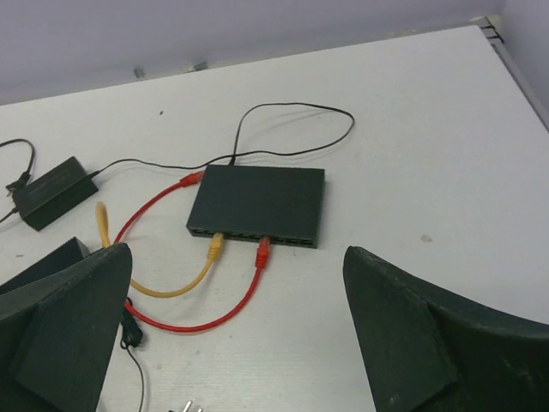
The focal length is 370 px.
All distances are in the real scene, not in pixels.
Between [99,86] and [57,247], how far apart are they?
37.4 centimetres

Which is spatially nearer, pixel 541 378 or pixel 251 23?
pixel 541 378

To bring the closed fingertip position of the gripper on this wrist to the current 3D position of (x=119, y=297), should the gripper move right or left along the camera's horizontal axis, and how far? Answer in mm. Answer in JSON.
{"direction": "left", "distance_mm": 40}

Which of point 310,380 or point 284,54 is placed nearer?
point 310,380

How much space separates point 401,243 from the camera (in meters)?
0.43

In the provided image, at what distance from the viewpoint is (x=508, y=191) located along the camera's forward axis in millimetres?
450

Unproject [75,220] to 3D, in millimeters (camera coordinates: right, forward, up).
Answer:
(-283, 505, -20)

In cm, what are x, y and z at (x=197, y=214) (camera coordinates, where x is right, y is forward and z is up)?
(-9.6, 45.6, -1.0)

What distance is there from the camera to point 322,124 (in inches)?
21.62

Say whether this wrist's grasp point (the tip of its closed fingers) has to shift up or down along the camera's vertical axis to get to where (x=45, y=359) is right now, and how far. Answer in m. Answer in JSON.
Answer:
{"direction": "down", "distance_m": 0.017}

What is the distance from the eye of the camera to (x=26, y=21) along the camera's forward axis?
1.986ft

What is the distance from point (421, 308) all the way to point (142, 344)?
1.239 feet

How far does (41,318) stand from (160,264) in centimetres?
38.5

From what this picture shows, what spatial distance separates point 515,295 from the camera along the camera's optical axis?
15.11 inches

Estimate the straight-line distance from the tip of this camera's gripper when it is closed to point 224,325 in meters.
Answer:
0.28

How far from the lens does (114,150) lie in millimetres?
576

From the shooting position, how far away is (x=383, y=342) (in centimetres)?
10.9

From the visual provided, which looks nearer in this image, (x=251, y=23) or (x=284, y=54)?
(x=251, y=23)

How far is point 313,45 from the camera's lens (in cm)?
67.3

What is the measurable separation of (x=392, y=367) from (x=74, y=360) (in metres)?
0.09

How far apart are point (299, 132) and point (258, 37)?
23.2 cm

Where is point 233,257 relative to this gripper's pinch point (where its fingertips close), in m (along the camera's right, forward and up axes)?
(-0.034, 0.294, -0.044)

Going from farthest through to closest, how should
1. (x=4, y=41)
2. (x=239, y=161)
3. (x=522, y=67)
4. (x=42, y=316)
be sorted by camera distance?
(x=4, y=41) > (x=522, y=67) > (x=239, y=161) > (x=42, y=316)

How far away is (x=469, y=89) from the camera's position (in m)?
0.55

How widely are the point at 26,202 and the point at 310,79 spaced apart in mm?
467

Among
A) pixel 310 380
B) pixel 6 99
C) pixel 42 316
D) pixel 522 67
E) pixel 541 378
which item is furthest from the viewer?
pixel 6 99

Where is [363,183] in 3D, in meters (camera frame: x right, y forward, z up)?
(0.111, 0.481, 0.029)
